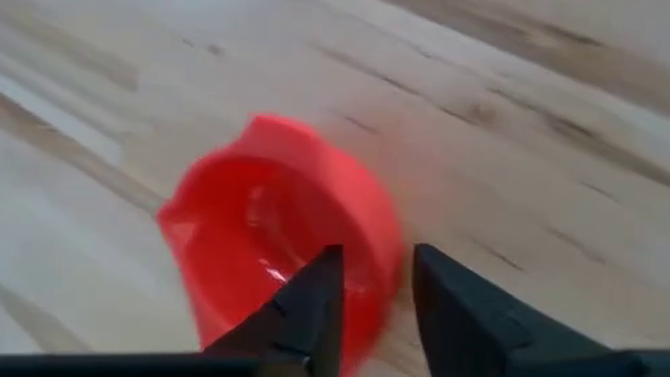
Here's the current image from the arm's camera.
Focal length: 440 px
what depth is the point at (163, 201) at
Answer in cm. The camera is 15.9 centimeters from the point at (163, 201).
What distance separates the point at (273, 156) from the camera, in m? Maybe 0.107 meters.
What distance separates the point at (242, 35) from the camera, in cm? It's about 12.9 centimeters away.
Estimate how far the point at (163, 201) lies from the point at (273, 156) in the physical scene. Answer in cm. About 7.2 centimeters.
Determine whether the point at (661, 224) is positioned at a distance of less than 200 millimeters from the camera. yes
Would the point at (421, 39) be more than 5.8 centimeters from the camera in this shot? yes
